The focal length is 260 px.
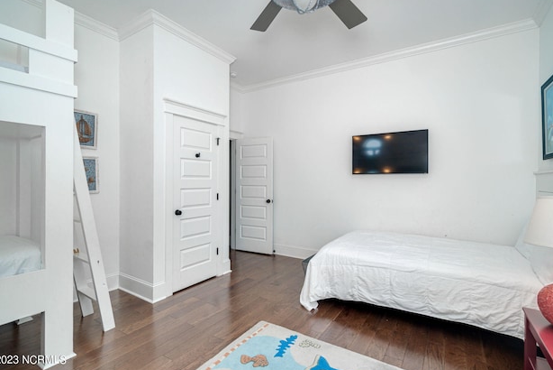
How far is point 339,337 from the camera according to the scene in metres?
2.20

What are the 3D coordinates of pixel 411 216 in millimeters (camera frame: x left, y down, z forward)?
(-1843, 425, 3612)

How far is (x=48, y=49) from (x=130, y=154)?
141 centimetres

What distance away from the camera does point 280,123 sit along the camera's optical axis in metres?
4.68

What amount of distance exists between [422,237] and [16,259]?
12.7 feet

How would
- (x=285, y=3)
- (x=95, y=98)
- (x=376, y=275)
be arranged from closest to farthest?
(x=285, y=3) → (x=376, y=275) → (x=95, y=98)

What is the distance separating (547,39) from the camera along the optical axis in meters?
2.75

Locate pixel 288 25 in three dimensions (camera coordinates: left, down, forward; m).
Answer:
(-0.14, -1.83, 3.02)

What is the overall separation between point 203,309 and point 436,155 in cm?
339

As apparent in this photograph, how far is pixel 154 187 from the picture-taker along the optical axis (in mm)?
2857

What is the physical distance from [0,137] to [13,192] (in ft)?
1.69

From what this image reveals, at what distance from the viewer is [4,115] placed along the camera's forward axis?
5.43 feet

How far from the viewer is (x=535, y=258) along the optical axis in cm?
215

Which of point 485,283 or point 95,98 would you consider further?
point 95,98

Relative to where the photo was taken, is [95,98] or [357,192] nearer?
[95,98]

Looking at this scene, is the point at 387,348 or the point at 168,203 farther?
the point at 168,203

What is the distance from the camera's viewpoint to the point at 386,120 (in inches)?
149

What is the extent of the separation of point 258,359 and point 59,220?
1769 millimetres

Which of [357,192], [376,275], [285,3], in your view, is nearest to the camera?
[285,3]

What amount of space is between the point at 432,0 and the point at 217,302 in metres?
3.79

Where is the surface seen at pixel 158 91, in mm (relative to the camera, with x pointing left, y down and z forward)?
(1304, -1026, 2869)

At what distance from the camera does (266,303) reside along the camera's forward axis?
2788 millimetres

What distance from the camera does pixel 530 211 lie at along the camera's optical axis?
3.01 metres
